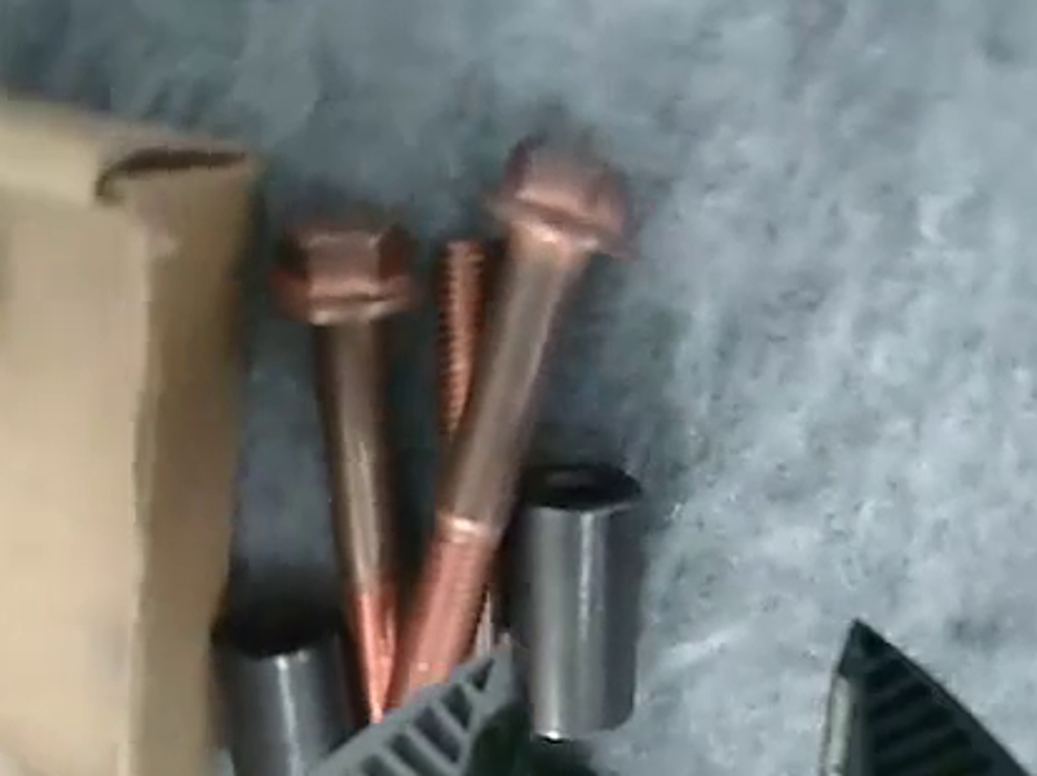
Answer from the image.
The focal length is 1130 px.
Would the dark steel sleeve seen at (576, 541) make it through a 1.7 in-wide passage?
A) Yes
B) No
A)
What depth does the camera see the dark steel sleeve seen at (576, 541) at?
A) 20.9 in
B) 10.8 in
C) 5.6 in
C)
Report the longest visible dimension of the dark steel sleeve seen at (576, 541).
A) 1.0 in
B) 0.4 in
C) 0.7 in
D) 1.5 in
D)
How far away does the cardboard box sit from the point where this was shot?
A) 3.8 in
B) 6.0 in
B)
